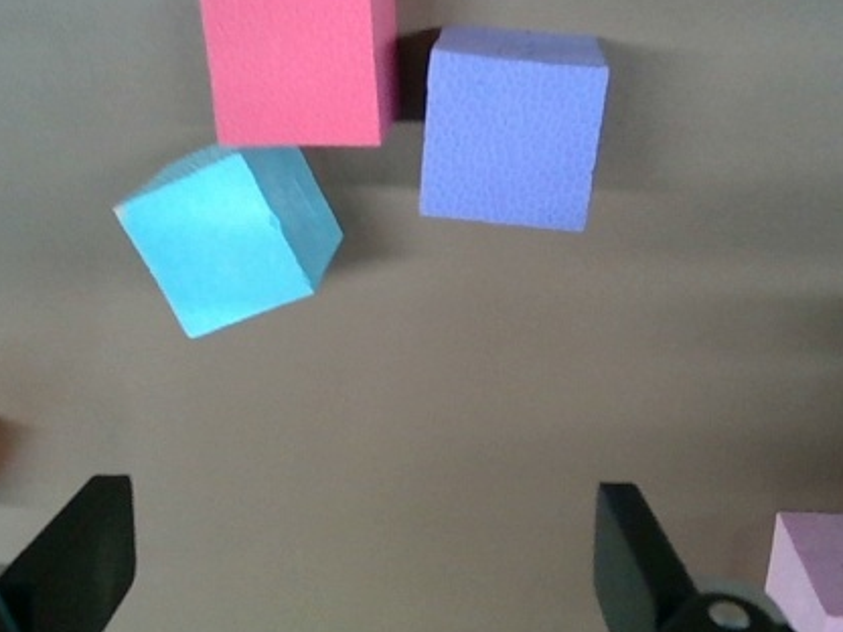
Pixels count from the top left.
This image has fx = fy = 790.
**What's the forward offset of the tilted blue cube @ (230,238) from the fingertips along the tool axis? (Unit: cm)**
13.9 centimetres

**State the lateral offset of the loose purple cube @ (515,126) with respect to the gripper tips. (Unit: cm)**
right 4.4 centimetres

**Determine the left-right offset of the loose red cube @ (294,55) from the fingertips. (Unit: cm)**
left 3.1 centimetres

